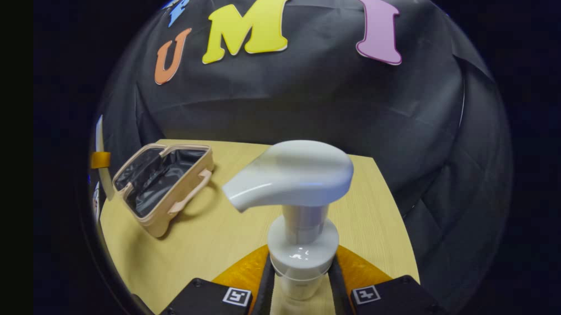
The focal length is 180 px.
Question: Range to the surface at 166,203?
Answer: 28.1cm.

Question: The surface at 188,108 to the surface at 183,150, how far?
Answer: 28.2cm.

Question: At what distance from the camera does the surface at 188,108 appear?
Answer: 66.9cm.

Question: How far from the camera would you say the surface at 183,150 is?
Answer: 51.2cm.

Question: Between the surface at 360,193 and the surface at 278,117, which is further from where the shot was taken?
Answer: The surface at 278,117.

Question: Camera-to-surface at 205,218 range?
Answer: 32.5cm.

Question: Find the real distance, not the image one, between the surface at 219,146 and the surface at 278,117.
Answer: 26.2cm.

